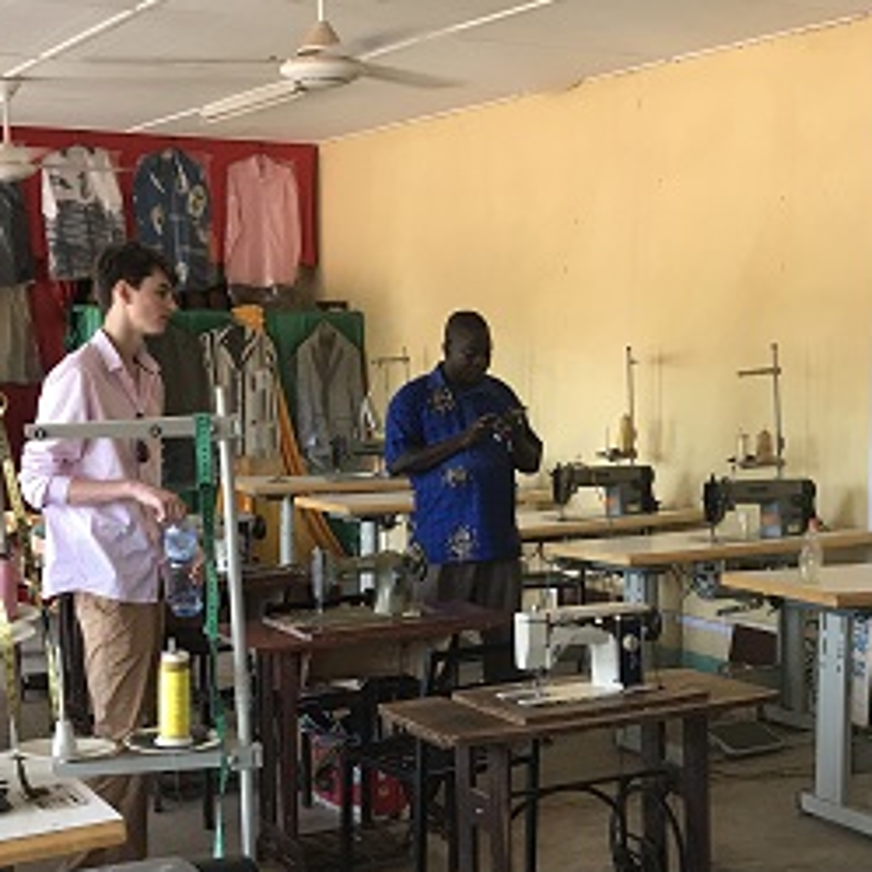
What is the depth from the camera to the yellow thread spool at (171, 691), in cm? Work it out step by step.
Edge pixels: (175, 650), (174, 746)
Actual span across the view ≈ 14.3 cm
Apparent span = √((175 − 174)² + (746 − 650)²) = 96 px
Focal length ≈ 1580 px
Distance = focal length × actual span / apparent span = 1580 × 14.3 / 96 = 235.4 cm
